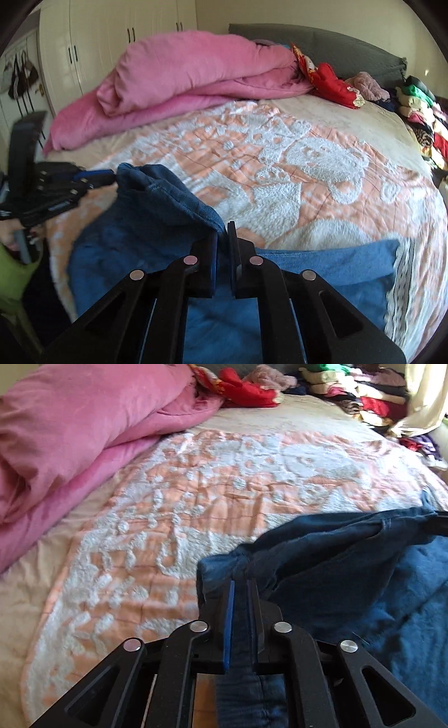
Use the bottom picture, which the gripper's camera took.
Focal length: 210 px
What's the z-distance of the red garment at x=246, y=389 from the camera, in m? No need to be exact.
Roughly 0.74 m.
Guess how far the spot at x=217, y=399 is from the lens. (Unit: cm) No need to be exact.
Roughly 78 cm.
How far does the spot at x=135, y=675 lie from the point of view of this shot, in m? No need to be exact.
Roughly 0.06 m.
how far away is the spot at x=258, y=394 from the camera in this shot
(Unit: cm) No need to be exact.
Roughly 77 cm.
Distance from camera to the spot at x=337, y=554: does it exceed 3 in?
Yes.
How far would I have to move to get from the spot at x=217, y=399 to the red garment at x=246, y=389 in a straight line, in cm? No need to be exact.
Roughly 14 cm.
